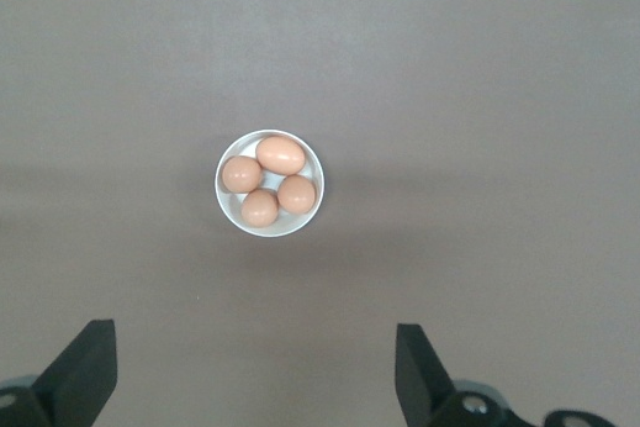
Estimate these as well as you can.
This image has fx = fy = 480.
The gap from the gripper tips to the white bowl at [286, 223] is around 374mm.
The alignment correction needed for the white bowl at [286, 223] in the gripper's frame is 9mm right and 54mm down.
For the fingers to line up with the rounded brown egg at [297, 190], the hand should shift 21mm right.
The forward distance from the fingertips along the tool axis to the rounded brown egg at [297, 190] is 361mm.
